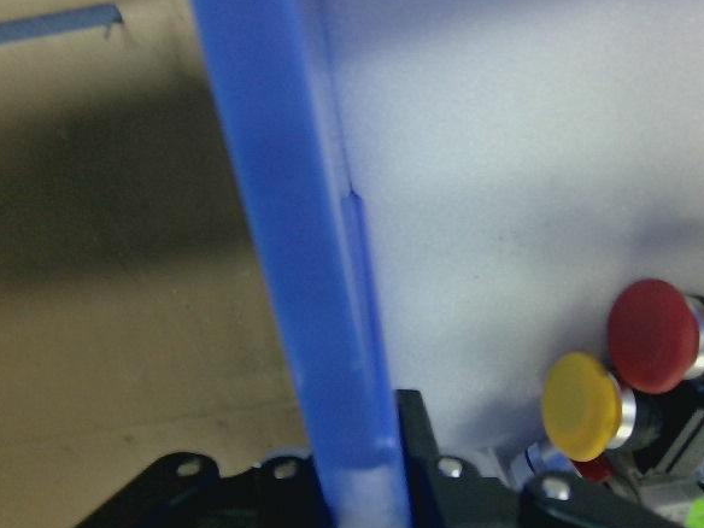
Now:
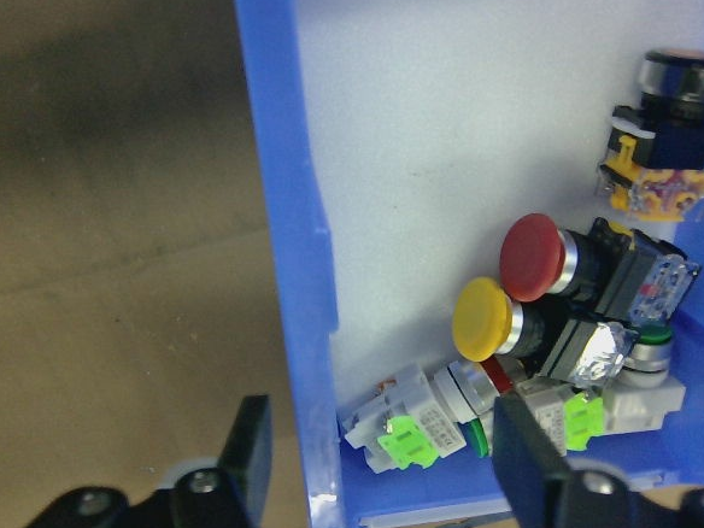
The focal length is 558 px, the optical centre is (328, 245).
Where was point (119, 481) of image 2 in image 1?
out of view
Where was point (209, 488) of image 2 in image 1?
on the gripper
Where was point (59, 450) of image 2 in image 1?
out of view
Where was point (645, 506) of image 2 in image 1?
on the gripper
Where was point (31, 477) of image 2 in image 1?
out of view
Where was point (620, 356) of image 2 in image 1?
out of view
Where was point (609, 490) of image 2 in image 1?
on the gripper
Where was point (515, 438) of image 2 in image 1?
on the gripper
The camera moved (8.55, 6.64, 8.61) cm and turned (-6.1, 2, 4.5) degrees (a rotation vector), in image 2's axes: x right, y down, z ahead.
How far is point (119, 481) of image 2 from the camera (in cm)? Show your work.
Same point in image 1: out of view, so can't triangulate
Depth ≈ 32.5 cm
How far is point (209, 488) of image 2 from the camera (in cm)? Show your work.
Same point in image 1: it moves with the camera, so can't triangulate
Depth ≈ 10.6 cm
